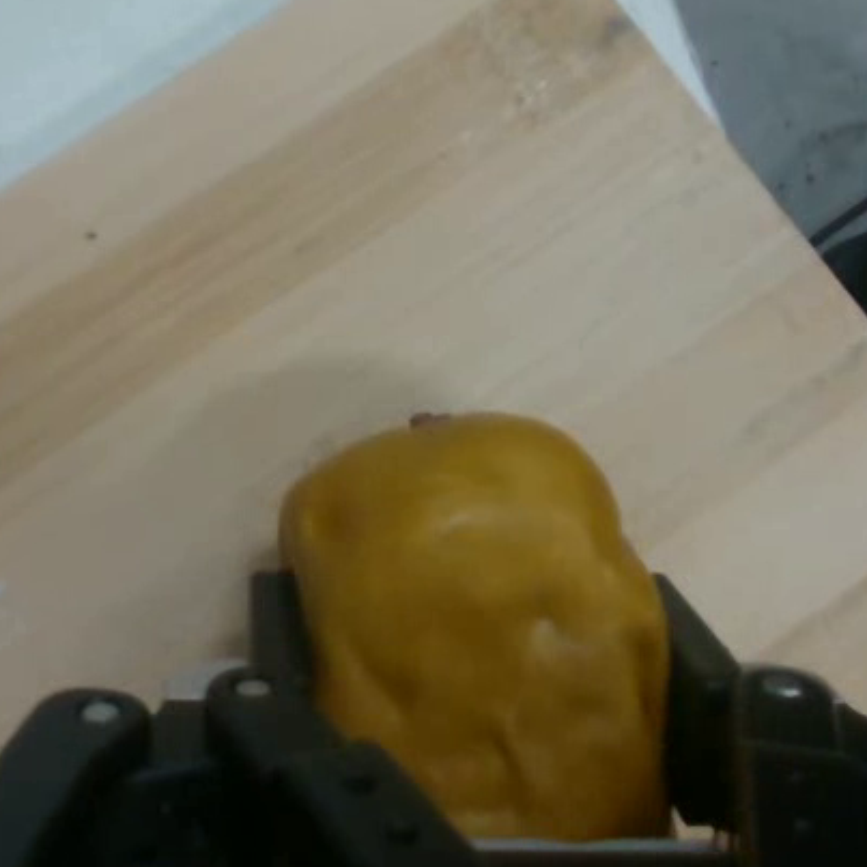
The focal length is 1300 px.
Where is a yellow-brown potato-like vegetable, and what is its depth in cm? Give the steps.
Pixel: (485, 614)
Opposite edges: (317, 681), (658, 601)
Size in the image = √((658 − 317)² + (681 − 601)²) = 350 px
True size ≈ 4.2 cm
Distance from the camera = focal length × true size / size in the image = 1300 × 4.2 / 350 = 15.6 cm
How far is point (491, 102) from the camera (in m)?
0.242
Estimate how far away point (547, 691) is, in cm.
15.1
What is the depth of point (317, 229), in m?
0.237
